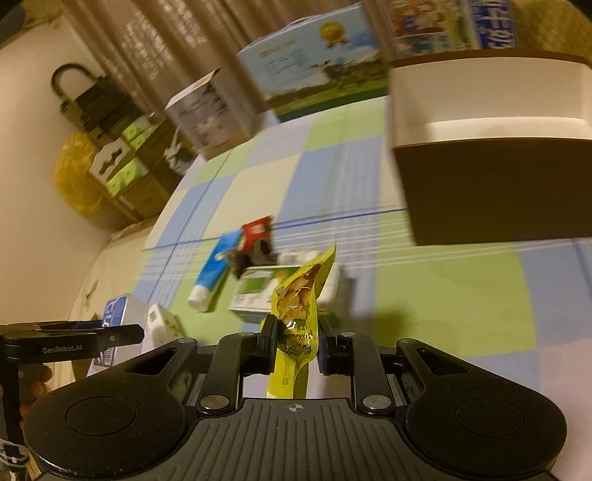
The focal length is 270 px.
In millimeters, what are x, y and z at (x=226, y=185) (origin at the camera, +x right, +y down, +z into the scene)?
(-134, -140, 526)

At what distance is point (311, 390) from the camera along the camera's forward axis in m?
0.223

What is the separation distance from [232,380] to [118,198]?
5.153 ft

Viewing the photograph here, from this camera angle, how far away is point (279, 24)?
107.3cm

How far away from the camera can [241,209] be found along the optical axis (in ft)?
1.468

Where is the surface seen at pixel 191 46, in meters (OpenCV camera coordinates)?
(-0.600, -1.224, 1.187)

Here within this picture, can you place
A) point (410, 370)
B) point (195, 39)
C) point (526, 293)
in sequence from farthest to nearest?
point (195, 39) → point (526, 293) → point (410, 370)

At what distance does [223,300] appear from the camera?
0.340 meters

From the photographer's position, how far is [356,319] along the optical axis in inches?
9.77

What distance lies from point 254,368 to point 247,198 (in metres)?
0.398

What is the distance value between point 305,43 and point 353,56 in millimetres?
98

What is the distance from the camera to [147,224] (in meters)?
1.298

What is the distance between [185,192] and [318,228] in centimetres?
40.3

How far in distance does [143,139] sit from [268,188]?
125.2 cm

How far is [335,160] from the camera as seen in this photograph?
0.415m

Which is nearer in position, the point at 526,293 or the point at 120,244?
the point at 526,293

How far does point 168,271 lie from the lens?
1.448 ft

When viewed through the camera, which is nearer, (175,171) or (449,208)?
(449,208)

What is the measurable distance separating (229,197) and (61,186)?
142.5 centimetres

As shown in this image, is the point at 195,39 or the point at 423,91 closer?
the point at 423,91

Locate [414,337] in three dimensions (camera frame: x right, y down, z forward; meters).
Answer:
(0.101, 0.068, 0.212)

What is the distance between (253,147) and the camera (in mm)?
581

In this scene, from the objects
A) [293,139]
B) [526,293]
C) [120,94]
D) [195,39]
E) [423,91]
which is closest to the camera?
[526,293]
